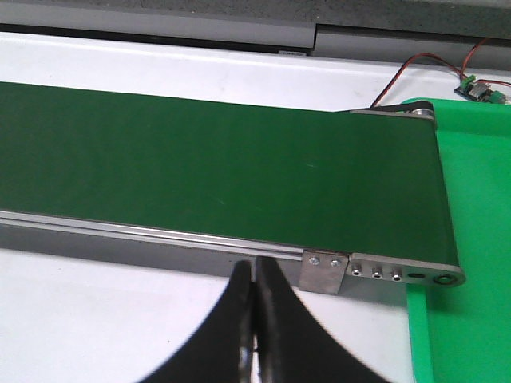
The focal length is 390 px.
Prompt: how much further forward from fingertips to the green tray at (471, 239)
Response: roughly 22.3 centimeters

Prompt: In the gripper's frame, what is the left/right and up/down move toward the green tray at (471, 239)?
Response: 19.4 centimeters to the right and 10.5 centimeters down

